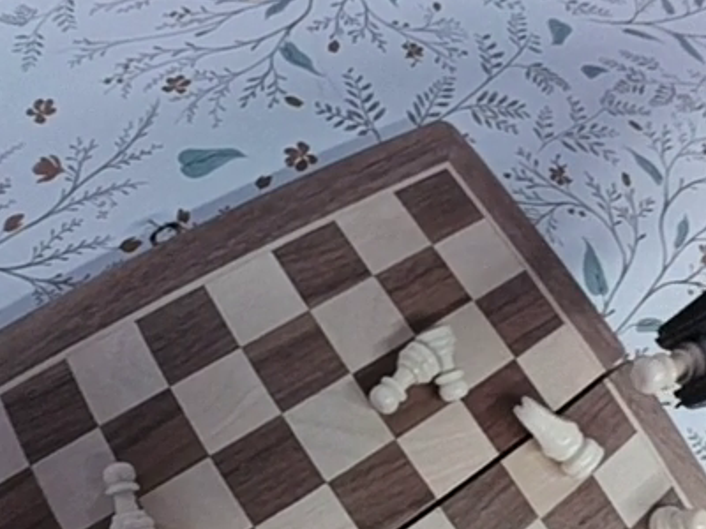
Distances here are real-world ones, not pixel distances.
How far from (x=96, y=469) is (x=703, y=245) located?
33.8 centimetres

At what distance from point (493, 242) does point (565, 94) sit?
0.15m

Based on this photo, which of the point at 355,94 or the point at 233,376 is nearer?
the point at 233,376

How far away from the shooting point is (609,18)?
40.2cm

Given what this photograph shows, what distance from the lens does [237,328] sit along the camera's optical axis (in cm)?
22.5

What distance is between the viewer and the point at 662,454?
0.747ft

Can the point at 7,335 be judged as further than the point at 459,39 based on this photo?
No

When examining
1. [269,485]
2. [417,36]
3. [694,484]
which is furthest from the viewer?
[417,36]

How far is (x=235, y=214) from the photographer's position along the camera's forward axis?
24.7 cm

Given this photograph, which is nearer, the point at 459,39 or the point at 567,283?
the point at 567,283

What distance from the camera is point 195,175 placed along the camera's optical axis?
28.1 centimetres

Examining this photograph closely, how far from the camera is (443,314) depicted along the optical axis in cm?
24.1

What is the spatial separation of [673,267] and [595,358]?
0.11 meters

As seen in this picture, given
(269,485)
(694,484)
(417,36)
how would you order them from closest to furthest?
(269,485) → (694,484) → (417,36)

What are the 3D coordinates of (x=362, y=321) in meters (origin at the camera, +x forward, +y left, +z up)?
(0.234, -0.004, -0.022)

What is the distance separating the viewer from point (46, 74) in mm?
296

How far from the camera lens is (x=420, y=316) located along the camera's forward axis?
0.24 meters

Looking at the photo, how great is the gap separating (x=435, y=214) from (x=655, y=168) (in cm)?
17.3

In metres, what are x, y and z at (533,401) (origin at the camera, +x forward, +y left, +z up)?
(0.219, -0.069, -0.052)

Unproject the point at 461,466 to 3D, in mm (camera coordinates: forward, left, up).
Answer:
(213, -40, -75)

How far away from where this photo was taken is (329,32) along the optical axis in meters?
0.34

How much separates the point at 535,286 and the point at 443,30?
0.618 ft

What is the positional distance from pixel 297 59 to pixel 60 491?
0.25 meters
